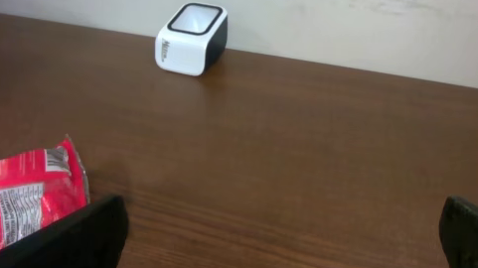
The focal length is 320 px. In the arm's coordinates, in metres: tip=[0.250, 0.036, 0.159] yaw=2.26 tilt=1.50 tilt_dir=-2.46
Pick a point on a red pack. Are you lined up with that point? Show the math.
Red pack: at (28, 189)
Going straight down, the gripper lands: below the image
Gap right in the image ≈ -0.188 m
Gap up in the image ≈ 0.113 m
Image right, in the arm's axes = (cos(yaw), sin(yaw)) = (cos(2.26), sin(2.26)) = (-0.636, 0.772)
Image up, in the arm's axes = (-sin(yaw), cos(yaw)) = (-0.772, -0.636)
Move = gap right * image right + gap up * image up = -0.188 * (-0.636, 0.772) + 0.113 * (-0.772, -0.636) = (0.032, -0.217) m
New position = tip + move = (0.250, 0.036) + (0.032, -0.217) = (0.282, -0.181) m
Distance to move = sqrt(0.032^2 + (-0.217)^2) = 0.219 m
Lined up (within 0.02 m)? 0.219 >= 0.02, so no
